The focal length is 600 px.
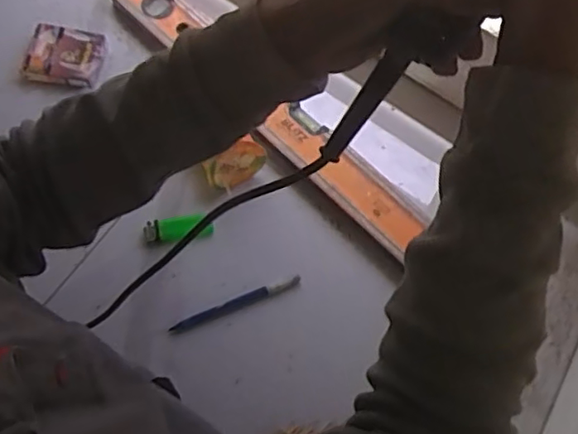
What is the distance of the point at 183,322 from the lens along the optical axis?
25.44 inches

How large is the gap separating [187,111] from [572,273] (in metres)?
0.500

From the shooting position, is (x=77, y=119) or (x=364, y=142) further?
(x=364, y=142)

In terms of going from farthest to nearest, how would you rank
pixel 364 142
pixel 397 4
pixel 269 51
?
pixel 364 142 > pixel 269 51 > pixel 397 4

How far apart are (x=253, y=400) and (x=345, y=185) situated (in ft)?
0.814

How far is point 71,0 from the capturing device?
76.8 centimetres

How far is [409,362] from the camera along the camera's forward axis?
1.047ft

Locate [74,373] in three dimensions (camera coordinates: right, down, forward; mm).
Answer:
(-107, 78, 301)

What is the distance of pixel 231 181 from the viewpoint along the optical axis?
678 mm

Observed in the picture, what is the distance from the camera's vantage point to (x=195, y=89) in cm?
35.4

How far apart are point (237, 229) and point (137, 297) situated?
0.130 m

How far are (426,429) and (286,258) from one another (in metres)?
0.372

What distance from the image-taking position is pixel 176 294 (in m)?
0.655

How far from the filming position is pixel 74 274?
66.9 cm

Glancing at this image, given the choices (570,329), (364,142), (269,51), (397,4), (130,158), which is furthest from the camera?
(364,142)

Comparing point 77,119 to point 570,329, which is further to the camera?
point 570,329

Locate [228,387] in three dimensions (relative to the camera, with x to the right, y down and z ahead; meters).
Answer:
(-0.062, 0.174, 0.620)

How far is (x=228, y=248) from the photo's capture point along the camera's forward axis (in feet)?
2.187

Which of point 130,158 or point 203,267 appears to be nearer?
point 130,158

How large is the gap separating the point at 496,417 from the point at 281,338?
35.6 cm

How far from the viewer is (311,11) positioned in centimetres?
31.6

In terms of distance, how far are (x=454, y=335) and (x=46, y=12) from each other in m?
0.682

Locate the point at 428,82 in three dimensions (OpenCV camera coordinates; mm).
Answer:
(166, -160, 721)
